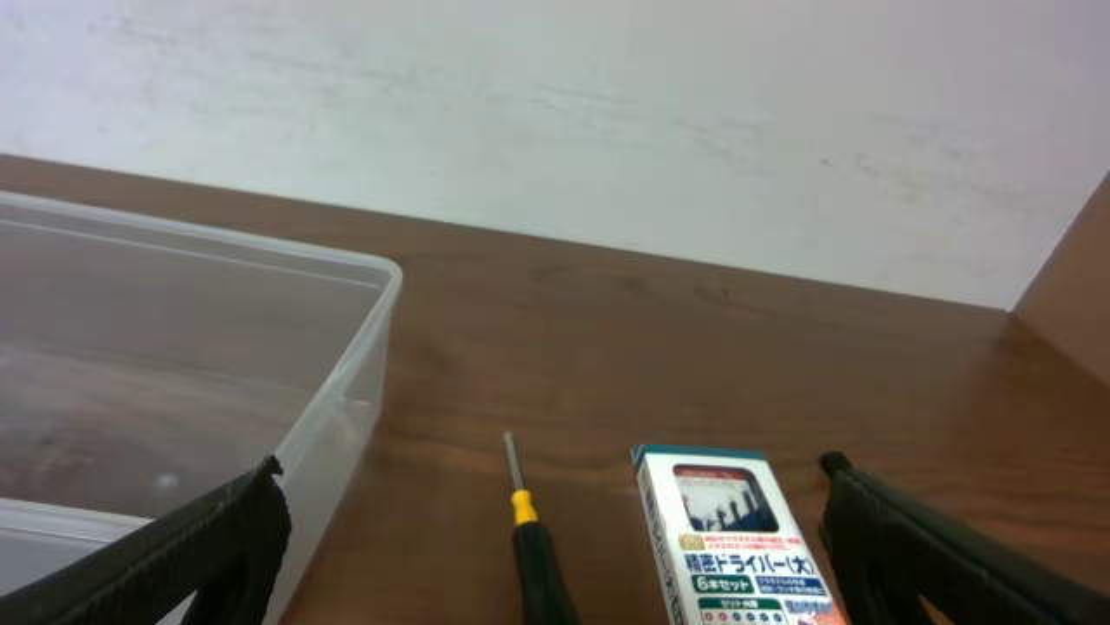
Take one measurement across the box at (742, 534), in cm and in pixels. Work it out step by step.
Real size: about 7.6 cm
Edge pixels: (654, 555), (792, 523)
Size in the image = sqrt((792 - 654)^2 + (555 - 523)^2) = 142 px
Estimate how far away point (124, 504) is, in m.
0.273
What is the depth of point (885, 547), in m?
0.079
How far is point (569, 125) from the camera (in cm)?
54.0
